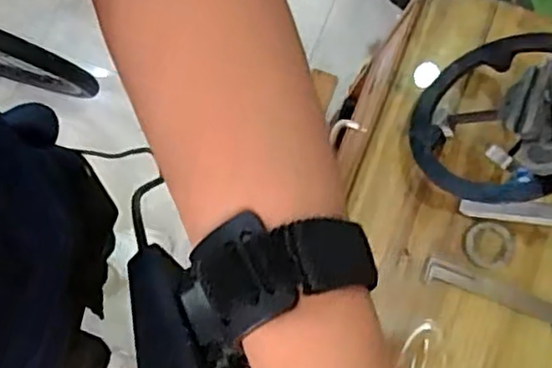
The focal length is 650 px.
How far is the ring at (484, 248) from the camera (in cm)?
62.4
